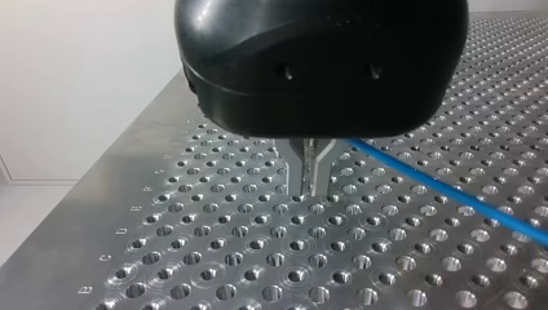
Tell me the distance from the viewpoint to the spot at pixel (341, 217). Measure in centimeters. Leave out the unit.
21.2

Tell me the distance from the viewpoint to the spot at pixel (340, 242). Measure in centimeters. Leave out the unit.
19.6

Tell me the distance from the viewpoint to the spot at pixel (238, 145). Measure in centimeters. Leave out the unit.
28.8

